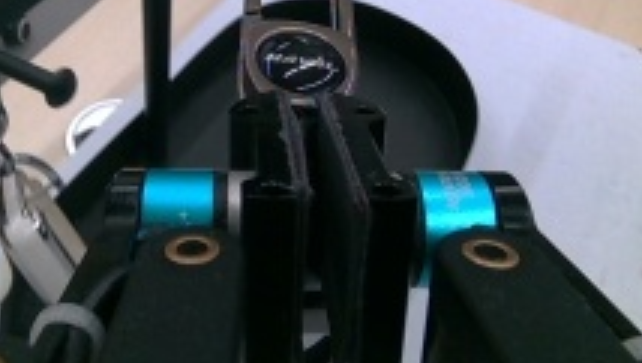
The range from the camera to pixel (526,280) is 7.1 cm.
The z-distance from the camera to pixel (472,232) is 7.9 cm.
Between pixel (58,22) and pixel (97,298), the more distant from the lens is pixel (58,22).
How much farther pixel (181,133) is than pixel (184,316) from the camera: 29.3 cm.
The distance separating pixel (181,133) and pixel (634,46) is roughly 32.7 cm.
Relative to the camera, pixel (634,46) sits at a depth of 47.8 cm.
